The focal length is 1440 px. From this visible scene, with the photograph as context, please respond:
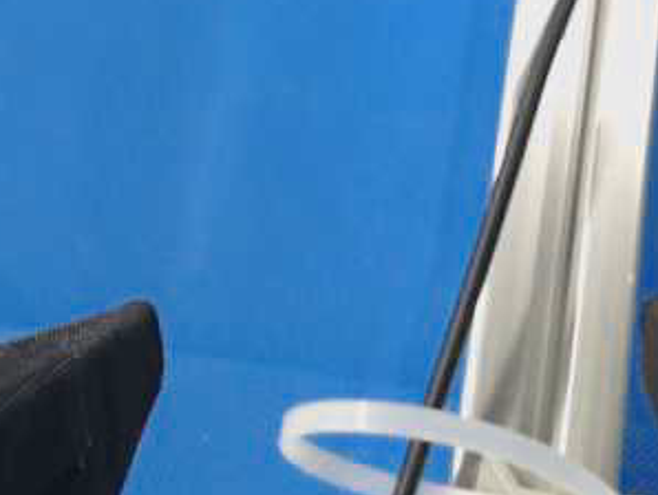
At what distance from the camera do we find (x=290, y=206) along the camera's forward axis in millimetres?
301

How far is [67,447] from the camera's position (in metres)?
0.127

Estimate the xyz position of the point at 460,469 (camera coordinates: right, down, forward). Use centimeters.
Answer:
(2.3, 3.9, 25.1)

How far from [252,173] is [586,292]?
0.080 m

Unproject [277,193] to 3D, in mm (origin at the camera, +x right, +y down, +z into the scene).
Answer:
(-11, -11, 302)

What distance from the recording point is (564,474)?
209 millimetres

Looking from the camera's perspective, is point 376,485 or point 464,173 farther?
point 464,173

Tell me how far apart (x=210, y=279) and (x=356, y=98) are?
0.167 ft

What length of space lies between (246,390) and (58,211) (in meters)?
0.057

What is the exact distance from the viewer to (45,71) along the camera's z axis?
1.041ft

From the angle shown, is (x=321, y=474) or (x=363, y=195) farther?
(x=363, y=195)

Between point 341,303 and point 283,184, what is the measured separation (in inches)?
1.17

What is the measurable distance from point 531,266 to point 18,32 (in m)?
0.130

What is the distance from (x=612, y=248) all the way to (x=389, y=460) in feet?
0.197

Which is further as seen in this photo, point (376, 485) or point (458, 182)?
point (458, 182)

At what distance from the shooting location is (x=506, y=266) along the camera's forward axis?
0.265 meters

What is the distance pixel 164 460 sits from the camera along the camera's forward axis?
0.281 meters

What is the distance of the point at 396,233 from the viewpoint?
29.7cm

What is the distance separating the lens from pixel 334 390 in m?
0.284

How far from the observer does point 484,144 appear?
0.994 ft

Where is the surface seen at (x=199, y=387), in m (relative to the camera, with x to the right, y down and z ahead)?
(-0.026, 0.028, 0.286)
